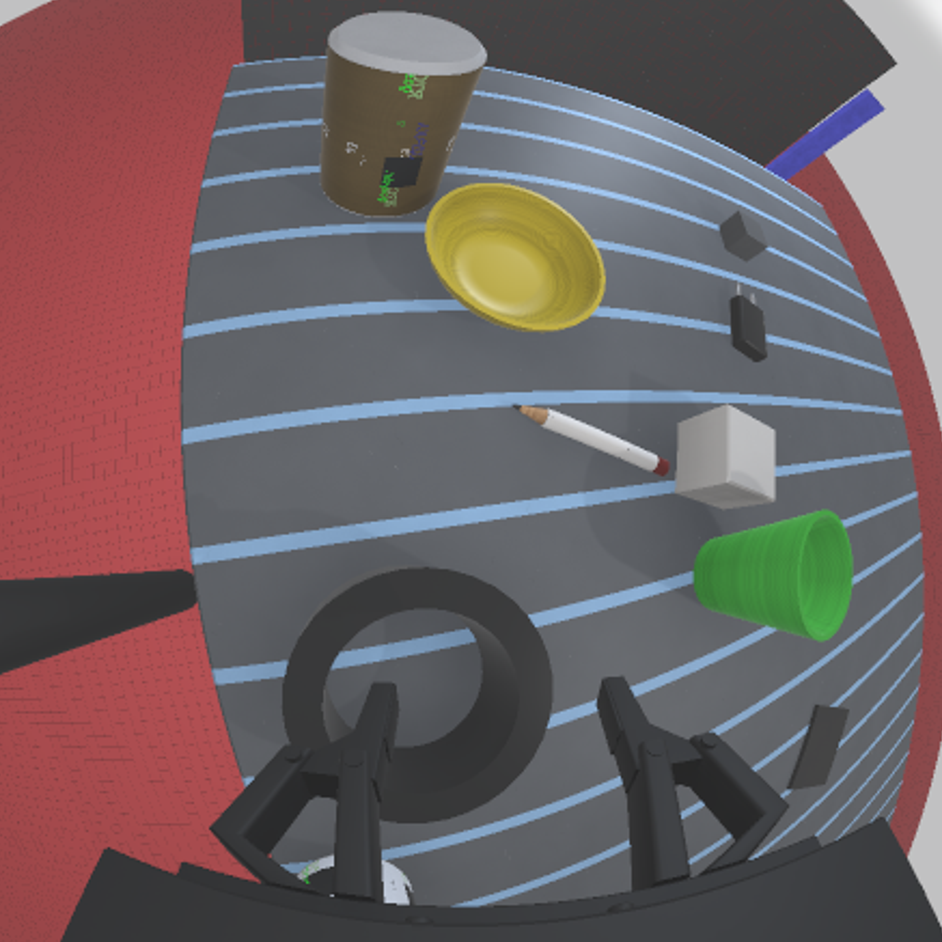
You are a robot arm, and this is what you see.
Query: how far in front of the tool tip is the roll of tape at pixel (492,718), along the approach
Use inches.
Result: 1.8 inches
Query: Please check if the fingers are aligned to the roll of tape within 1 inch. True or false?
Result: False
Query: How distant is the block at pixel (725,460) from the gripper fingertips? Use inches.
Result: 7.2 inches
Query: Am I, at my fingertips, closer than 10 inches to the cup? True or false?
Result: True
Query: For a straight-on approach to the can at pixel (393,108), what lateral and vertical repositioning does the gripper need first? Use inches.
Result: Left by 1.6 inches, up by 8.0 inches
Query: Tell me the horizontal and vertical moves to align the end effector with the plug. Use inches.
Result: Right by 8.1 inches, up by 4.8 inches
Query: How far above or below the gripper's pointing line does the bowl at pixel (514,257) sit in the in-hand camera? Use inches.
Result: Up by 5.6 inches
